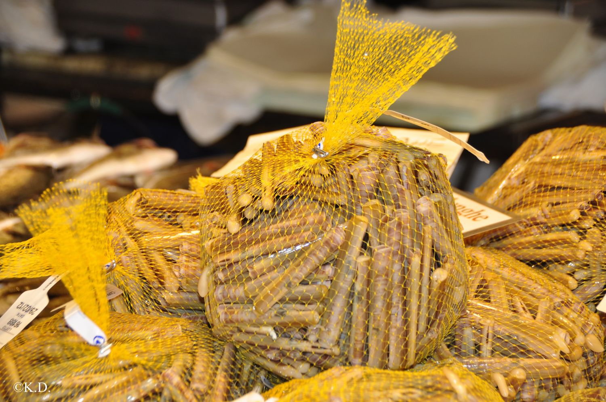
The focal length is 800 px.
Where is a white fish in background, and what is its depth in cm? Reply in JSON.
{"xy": [128, 162], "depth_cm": 118.7}
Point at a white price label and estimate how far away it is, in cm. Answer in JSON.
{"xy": [478, 214], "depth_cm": 77.9}
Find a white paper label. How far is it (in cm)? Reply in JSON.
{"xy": [396, 131], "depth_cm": 85.5}
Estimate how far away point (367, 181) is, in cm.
66.0
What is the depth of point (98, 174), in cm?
114.5
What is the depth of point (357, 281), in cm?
63.7
